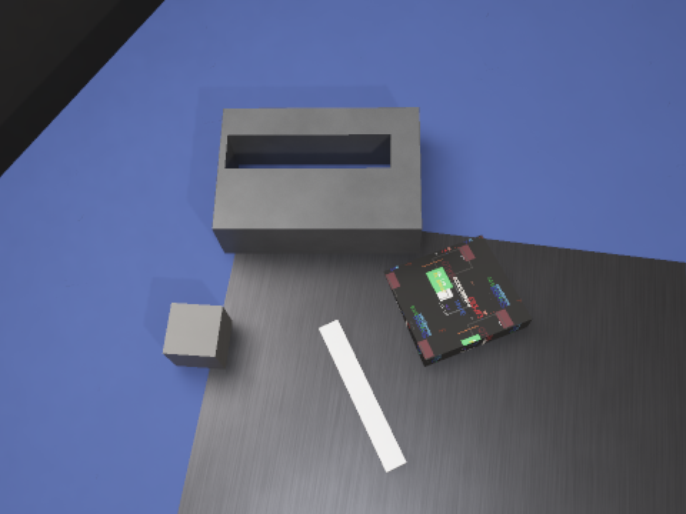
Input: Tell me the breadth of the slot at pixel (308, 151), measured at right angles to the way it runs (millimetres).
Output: 33
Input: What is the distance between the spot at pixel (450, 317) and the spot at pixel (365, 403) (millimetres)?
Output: 100
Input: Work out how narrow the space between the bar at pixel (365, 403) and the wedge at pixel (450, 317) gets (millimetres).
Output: 48
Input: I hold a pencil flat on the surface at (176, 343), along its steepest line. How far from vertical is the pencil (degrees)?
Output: 90
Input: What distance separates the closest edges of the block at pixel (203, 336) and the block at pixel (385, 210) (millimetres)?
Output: 62
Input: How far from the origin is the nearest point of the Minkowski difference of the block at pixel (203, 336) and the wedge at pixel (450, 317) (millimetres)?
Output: 138
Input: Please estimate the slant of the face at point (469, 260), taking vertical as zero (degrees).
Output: 76
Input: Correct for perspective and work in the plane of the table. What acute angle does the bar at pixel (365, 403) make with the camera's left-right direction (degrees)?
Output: 65
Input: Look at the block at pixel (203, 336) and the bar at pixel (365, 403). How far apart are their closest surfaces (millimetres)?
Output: 75
